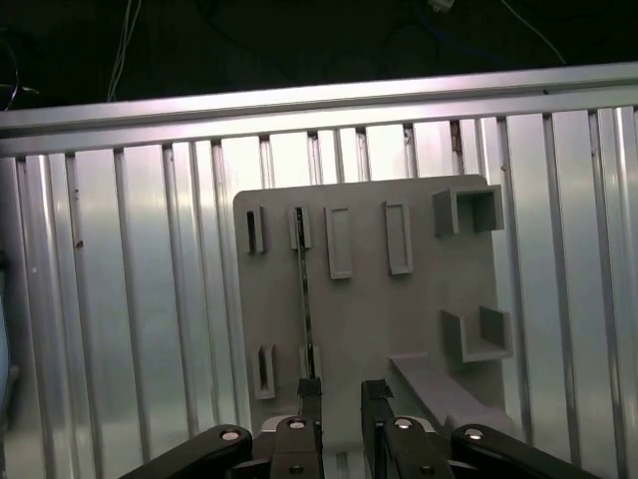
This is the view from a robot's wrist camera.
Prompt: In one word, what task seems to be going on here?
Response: Insertion

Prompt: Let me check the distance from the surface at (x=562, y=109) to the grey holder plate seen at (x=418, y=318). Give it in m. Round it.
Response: 0.22 metres

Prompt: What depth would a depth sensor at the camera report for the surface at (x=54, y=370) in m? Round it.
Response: 0.32 metres

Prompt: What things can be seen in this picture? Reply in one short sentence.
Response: There is a grey plate with slots and brackets, a ribbed metal surface, a thin strip standing in a slot, black gripper fingers and some loose cables.

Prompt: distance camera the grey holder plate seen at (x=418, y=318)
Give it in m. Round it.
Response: 0.32 metres

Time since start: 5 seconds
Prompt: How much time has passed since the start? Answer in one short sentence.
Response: 5 seconds have passed since the start.

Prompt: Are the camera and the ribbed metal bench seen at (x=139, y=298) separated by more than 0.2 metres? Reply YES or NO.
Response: YES

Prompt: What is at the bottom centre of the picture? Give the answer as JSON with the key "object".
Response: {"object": "black gripper fingers"}

